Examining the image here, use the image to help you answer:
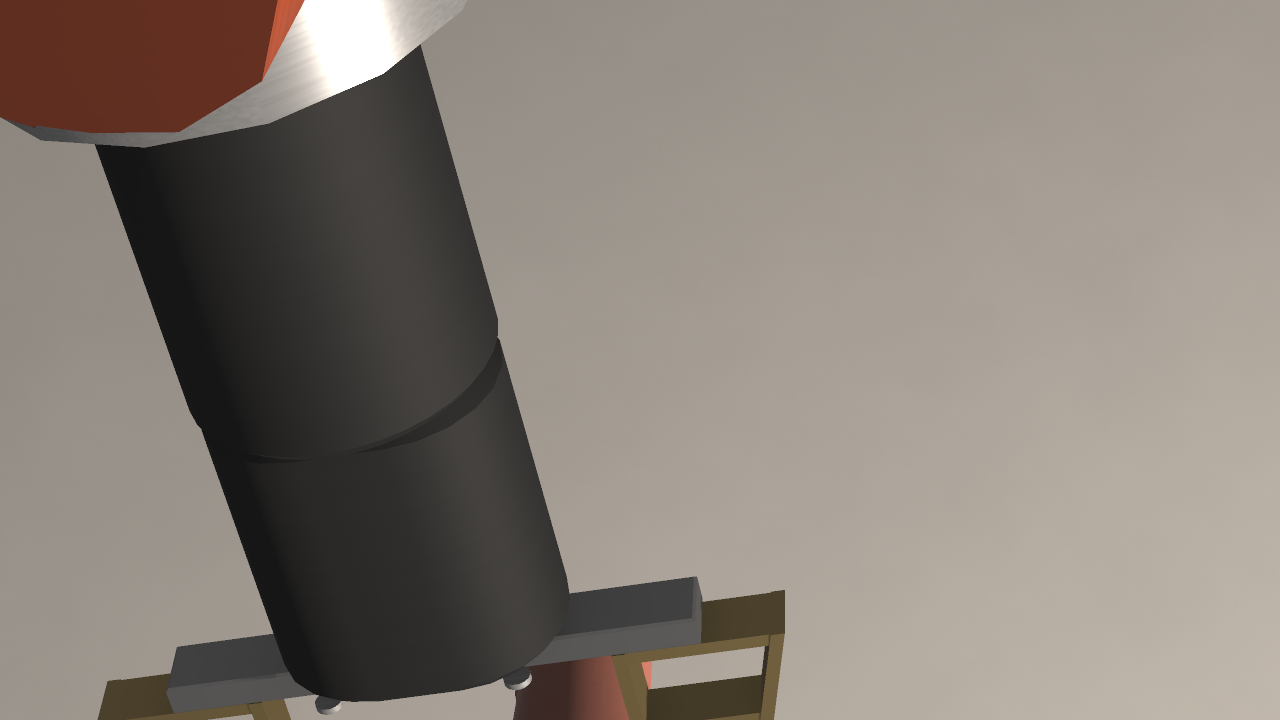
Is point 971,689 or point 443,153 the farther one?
point 971,689

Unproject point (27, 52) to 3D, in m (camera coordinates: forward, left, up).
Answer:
(0.466, 0.088, 0.044)

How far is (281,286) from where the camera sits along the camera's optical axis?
1.663ft

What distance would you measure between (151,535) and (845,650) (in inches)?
9.51

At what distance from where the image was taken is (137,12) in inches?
17.61

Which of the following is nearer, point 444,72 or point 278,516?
point 278,516

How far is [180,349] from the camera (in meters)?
0.526

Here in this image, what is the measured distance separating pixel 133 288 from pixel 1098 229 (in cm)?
35.1

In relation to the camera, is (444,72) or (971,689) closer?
(971,689)

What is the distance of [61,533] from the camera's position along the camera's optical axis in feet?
3.682

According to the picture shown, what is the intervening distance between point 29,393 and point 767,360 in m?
0.262

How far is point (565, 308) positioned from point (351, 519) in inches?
24.85

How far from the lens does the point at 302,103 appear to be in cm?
47.5

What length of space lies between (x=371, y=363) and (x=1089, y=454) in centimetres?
65.5

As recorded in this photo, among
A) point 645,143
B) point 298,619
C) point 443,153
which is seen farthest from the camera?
point 645,143

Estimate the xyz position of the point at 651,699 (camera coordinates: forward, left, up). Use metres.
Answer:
(0.592, -0.002, -0.062)

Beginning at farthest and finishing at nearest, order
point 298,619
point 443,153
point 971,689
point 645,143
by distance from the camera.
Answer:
1. point 645,143
2. point 971,689
3. point 298,619
4. point 443,153

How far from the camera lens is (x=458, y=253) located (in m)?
0.526

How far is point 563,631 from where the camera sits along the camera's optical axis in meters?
0.575

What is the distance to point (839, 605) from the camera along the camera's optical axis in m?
1.109

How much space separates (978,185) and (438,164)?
70.1 centimetres

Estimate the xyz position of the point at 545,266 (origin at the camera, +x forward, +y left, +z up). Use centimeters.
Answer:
(118.1, 3.4, 3.4)

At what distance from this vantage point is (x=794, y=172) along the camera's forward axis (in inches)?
47.39
